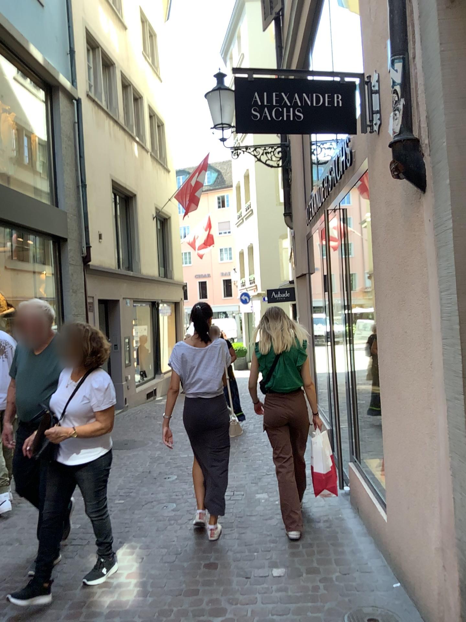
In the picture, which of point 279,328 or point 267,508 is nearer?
point 279,328

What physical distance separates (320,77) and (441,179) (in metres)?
1.18

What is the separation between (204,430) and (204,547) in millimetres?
771

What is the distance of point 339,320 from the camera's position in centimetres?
451

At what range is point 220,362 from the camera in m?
3.74

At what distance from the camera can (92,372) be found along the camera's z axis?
3.02 meters

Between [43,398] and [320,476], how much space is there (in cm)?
200

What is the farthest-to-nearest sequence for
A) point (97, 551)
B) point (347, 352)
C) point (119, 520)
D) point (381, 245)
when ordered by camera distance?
point (347, 352)
point (119, 520)
point (97, 551)
point (381, 245)

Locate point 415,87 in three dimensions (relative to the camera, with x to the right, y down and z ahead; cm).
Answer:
(75, -92, 215)

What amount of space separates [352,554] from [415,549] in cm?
80

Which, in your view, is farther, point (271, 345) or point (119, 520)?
point (119, 520)

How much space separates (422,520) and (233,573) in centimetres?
128

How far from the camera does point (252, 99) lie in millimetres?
2691

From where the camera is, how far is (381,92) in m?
2.26

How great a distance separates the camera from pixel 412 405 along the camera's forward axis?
2.51 meters

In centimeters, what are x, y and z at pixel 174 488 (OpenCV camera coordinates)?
(-57, 171, 494)

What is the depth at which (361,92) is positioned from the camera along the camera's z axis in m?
2.82

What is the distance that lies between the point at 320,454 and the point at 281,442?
1.05 ft

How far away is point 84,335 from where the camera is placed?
9.82ft

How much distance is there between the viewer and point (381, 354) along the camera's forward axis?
3.04 m

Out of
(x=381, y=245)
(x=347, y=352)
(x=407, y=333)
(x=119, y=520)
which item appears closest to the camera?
(x=407, y=333)

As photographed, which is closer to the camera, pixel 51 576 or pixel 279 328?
pixel 51 576

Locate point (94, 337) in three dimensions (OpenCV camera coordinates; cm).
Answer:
(-82, 17, 303)
